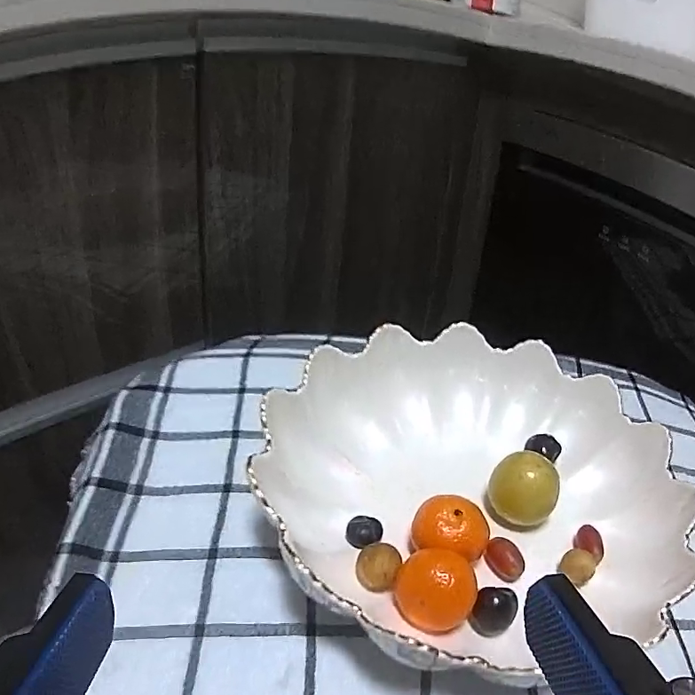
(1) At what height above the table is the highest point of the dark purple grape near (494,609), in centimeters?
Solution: It reaches 2.8 cm.
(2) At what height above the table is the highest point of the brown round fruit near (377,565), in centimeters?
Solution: Its top is 2.7 cm up.
